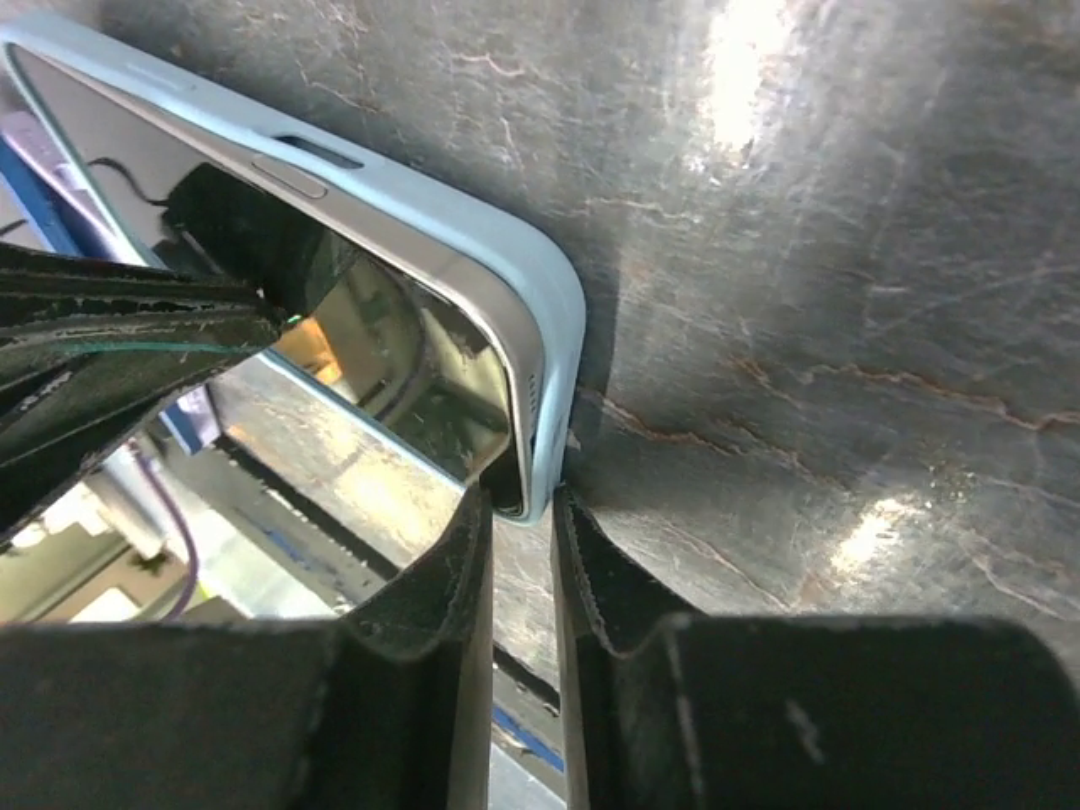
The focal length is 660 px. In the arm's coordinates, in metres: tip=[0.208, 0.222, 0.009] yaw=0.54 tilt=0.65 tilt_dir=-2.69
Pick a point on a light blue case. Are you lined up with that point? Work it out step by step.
Light blue case: pixel (481, 232)
Where the gripper would land if lowered vertically: (542, 482)
Gap right in the image: about -0.005 m
Gap up in the image: about 0.069 m
Image right, in the arm's axes = (cos(yaw), sin(yaw)) = (cos(0.54), sin(0.54)) = (0.858, 0.514)
Image up, in the arm's axes = (-sin(yaw), cos(yaw)) = (-0.514, 0.858)
Move = gap right * image right + gap up * image up = -0.005 * (0.858, 0.514) + 0.069 * (-0.514, 0.858) = (-0.040, 0.057) m
Target = tip + move = (0.208, 0.222) + (-0.040, 0.057) = (0.168, 0.279) m
Distance to move = sqrt((-0.040)^2 + 0.057^2) = 0.070 m
Lined up (within 0.02 m)? 0.070 >= 0.02, so no
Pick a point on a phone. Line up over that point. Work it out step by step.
Phone: pixel (444, 336)
Where the gripper would land if lowered vertically: (542, 482)
Gap right in the image: about -0.006 m
Gap up in the image: about 0.055 m
Image right, in the arm's axes = (cos(yaw), sin(yaw)) = (cos(0.54), sin(0.54)) = (0.858, 0.514)
Image up, in the arm's axes = (-sin(yaw), cos(yaw)) = (-0.514, 0.858)
Move = gap right * image right + gap up * image up = -0.006 * (0.858, 0.514) + 0.055 * (-0.514, 0.858) = (-0.033, 0.044) m
Target = tip + move = (0.208, 0.222) + (-0.033, 0.044) = (0.175, 0.266) m
Distance to move = sqrt((-0.033)^2 + 0.044^2) = 0.055 m
Lined up before the move (within 0.02 m)? 0.055 >= 0.02, so no
